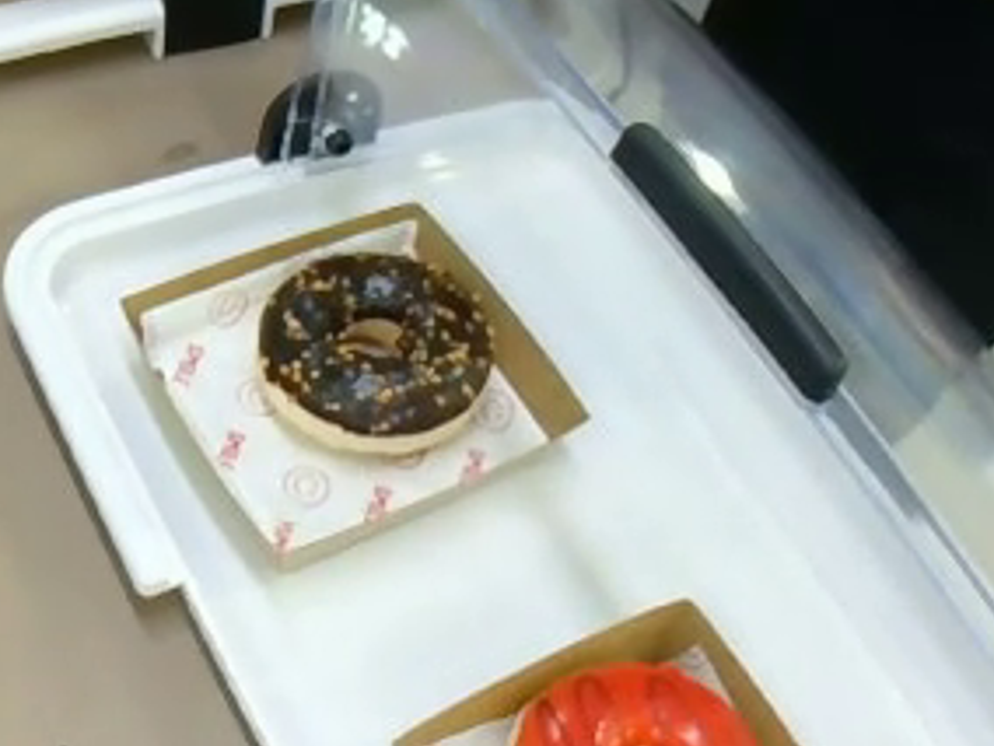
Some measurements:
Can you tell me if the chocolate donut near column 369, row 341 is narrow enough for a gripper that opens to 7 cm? no
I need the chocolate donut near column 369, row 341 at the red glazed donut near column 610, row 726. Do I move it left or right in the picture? right
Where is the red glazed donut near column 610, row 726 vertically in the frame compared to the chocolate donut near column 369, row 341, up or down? down
